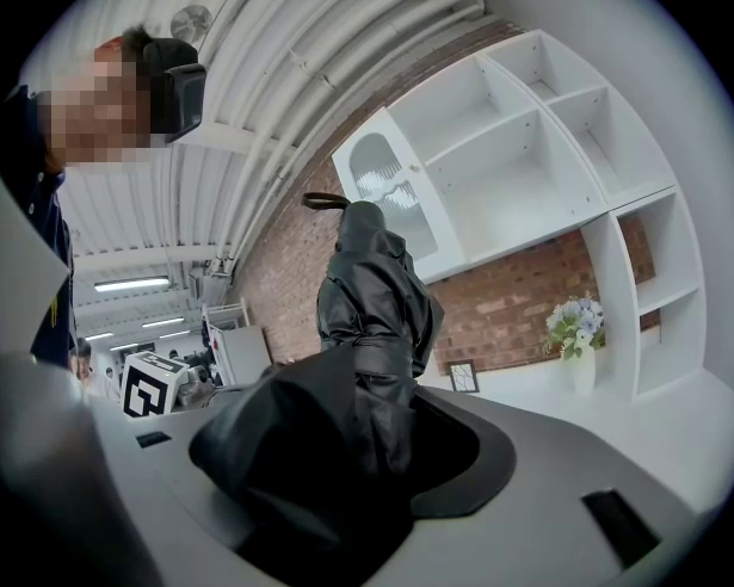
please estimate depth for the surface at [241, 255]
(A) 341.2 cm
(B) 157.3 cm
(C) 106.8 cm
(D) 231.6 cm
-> D
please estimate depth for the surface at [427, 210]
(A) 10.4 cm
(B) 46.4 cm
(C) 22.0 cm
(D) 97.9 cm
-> B
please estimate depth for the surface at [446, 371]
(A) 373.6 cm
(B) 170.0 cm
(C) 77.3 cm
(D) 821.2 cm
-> C
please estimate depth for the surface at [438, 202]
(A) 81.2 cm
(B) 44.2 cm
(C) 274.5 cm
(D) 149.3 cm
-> B
